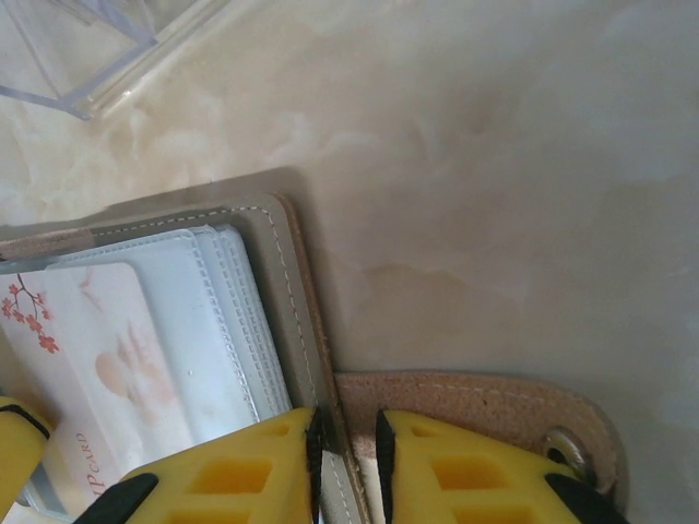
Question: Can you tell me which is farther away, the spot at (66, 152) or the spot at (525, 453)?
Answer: The spot at (66, 152).

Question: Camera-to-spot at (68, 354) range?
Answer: 11.5 centimeters.

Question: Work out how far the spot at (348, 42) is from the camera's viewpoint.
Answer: 7.2 centimeters.

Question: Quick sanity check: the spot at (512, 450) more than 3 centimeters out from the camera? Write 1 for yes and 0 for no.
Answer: 1

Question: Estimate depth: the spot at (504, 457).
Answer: 6.8 centimeters.

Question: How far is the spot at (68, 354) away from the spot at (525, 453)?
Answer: 11.4 centimeters.

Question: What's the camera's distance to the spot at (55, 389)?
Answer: 12.4 centimeters.

